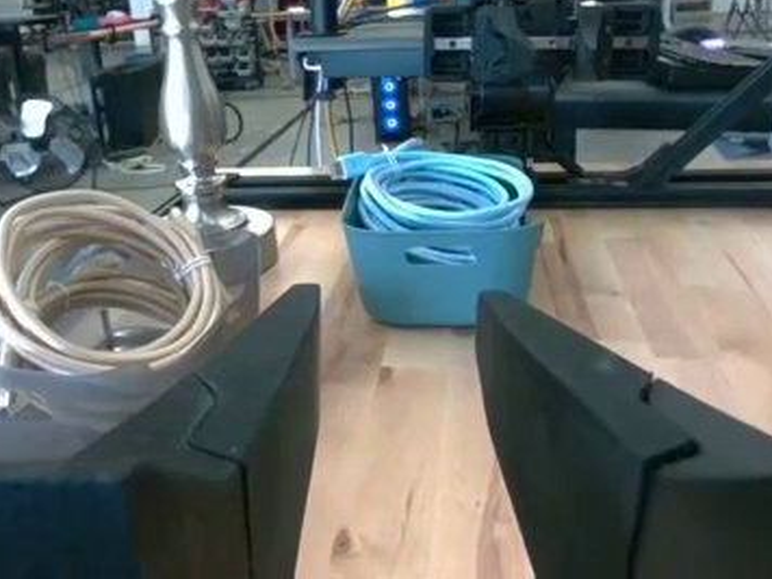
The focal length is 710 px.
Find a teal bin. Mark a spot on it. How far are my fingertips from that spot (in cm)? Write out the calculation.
Where the fingertips would meet: pixel (401, 317), depth ≈ 11.0 cm
Teal bin: pixel (419, 293), depth ≈ 45.7 cm
Ahead = object depth - fingertip depth = 45.7 - 11.0 = 34.7 cm
Right of the fingertips ≈ 4.4 cm
Down from the fingertips ≈ 4.6 cm
Total distance = √(ahead² + right² + down²) = √(34.7² + 4.4² + 4.6²) = 35.3 cm
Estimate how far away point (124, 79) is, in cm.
343.4
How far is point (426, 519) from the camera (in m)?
0.302
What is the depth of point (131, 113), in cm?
348.6
